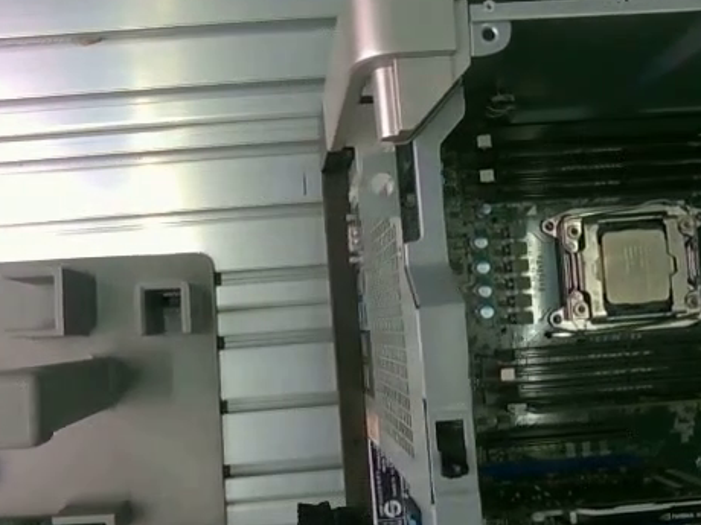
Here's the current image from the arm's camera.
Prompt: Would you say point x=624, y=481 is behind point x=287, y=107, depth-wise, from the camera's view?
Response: No

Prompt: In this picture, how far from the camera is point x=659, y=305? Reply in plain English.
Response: 376 mm from the camera.

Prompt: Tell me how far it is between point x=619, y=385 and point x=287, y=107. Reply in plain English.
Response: Best guess: 265 mm.

